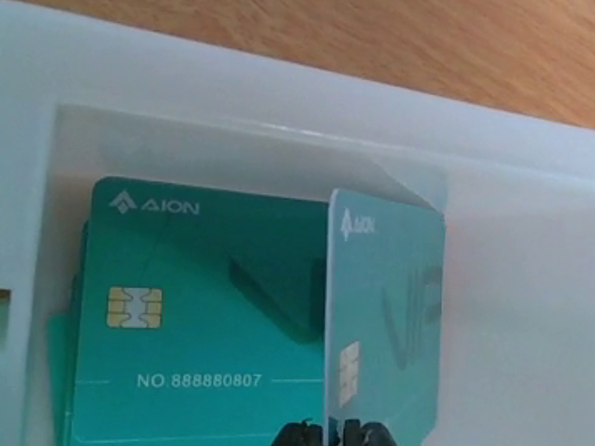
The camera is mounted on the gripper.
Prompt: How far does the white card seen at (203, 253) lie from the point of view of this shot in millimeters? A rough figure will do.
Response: Not in view.

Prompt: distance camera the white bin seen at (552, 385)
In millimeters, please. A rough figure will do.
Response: Approx. 127 mm.

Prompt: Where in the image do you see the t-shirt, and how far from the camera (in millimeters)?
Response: Not in view.

